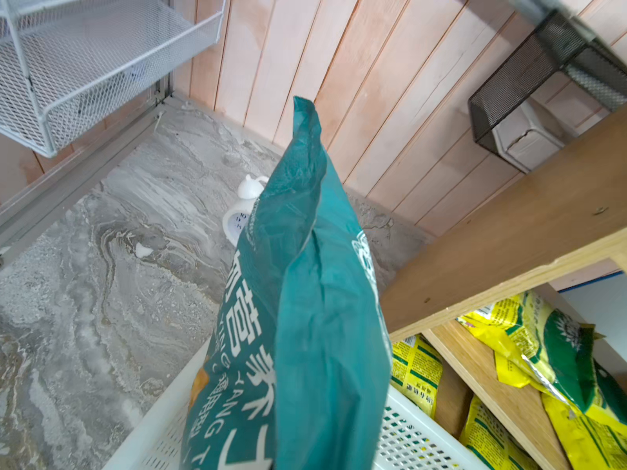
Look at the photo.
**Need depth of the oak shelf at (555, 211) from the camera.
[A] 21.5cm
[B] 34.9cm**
[A] 21.5cm

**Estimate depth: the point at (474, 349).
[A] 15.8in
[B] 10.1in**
[B] 10.1in

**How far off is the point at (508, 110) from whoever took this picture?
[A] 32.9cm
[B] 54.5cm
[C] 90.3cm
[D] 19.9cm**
[A] 32.9cm

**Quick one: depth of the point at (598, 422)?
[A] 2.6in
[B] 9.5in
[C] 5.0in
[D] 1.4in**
[B] 9.5in

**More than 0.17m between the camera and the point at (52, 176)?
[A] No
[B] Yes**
[B] Yes

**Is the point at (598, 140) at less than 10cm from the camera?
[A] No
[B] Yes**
[A] No

